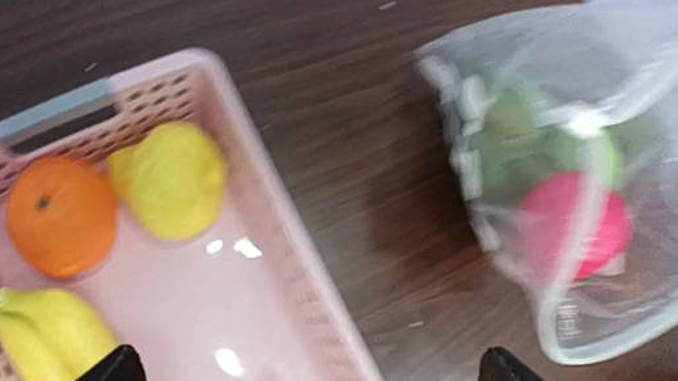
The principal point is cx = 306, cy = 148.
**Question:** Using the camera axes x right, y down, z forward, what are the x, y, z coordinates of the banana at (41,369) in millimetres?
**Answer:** [-164, 137, 215]

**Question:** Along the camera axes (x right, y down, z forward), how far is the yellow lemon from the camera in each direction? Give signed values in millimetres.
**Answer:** [-81, 17, 250]

